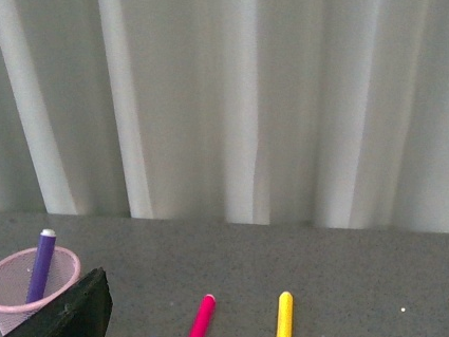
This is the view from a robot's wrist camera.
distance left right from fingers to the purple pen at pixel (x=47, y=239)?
18.3 cm left
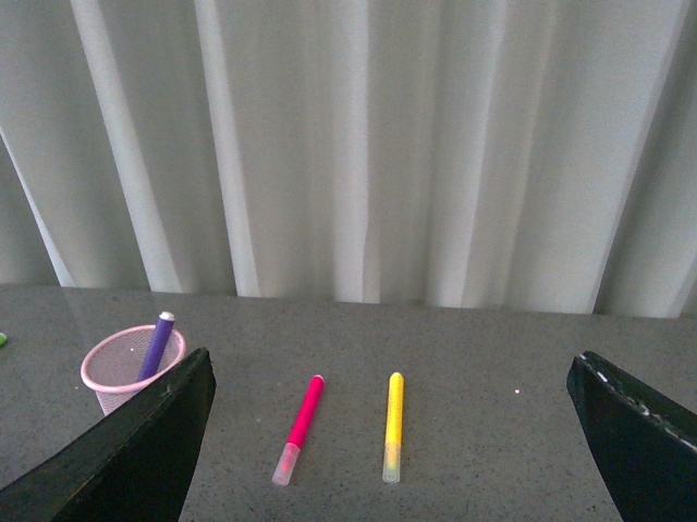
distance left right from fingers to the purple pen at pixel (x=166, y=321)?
17.3 cm left
